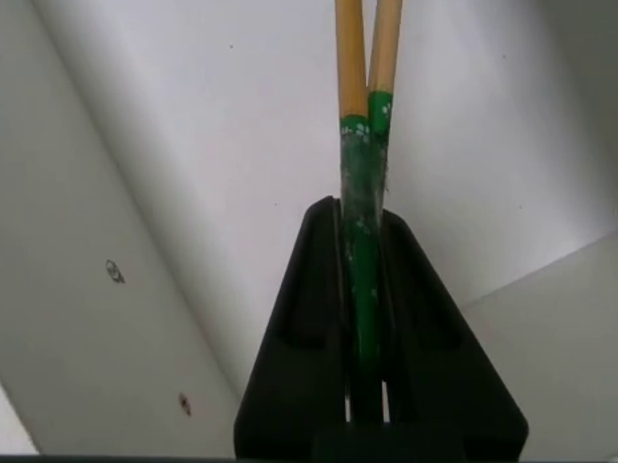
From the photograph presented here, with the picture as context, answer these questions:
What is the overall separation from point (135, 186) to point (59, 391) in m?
0.128

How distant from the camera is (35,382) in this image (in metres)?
0.124

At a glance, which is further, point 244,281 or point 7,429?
point 244,281

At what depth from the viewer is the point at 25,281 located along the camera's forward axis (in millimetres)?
139

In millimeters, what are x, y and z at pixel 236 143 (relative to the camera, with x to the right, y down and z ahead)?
(-38, -46, 227)

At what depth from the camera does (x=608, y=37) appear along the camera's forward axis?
0.203 m

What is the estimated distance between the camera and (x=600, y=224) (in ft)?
0.689

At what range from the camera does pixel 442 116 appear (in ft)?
0.694

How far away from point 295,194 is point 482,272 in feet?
0.334

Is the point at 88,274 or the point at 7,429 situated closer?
the point at 7,429

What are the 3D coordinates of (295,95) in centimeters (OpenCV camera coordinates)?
(-0.7, -7.0, 22.2)

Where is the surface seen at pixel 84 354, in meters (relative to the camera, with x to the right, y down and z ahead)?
(-0.076, 0.042, 0.148)

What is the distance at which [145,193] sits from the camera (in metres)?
0.234

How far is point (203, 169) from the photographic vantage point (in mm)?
230

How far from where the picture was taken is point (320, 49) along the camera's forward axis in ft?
0.722

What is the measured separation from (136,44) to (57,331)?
15.5cm

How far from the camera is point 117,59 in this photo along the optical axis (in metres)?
0.227

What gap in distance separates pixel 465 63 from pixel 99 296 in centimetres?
19.5

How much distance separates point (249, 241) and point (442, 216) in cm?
10.0

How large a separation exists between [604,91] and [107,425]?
0.838ft

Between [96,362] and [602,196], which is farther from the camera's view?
[602,196]
